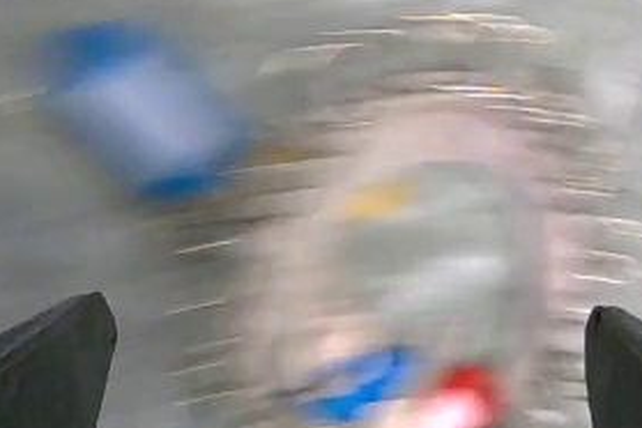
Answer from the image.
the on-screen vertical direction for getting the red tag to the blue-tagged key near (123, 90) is up
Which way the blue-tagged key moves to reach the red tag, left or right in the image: right.
